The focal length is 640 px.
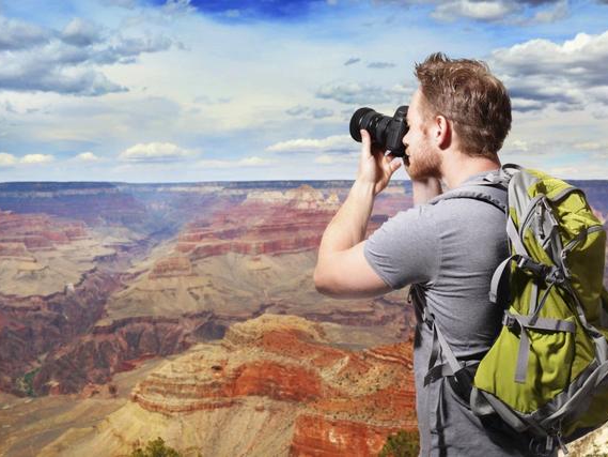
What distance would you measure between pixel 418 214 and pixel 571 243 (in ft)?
1.89

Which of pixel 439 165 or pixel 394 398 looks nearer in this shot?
pixel 439 165

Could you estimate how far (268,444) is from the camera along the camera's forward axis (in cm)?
3936

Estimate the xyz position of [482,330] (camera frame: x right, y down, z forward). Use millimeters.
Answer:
(746, 424, 2649)

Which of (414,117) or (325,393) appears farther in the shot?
(325,393)

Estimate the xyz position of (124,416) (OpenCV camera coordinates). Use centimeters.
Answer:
(-1338, 1403, 4778)

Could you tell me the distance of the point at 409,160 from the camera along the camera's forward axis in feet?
9.25

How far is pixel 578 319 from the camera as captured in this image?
2.40m

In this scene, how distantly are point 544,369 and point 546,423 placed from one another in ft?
0.78

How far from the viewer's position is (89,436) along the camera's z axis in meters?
50.1

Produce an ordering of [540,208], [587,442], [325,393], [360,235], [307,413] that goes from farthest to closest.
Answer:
[325,393]
[307,413]
[587,442]
[360,235]
[540,208]

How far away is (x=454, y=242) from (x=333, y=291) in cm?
56

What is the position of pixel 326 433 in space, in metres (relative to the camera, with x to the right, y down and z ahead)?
(1.15, 10.45, 32.45)

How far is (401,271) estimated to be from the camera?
2.52 m

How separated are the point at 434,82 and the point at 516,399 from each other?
1.31 m

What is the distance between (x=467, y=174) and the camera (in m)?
2.68

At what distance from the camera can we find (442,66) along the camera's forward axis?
104 inches

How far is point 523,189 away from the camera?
2.46 metres

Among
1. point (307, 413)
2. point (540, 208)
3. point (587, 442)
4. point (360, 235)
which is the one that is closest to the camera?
point (540, 208)

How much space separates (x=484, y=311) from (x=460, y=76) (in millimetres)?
968

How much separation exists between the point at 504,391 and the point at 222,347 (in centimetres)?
6231

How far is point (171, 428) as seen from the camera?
4433cm

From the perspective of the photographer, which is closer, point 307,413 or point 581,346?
point 581,346
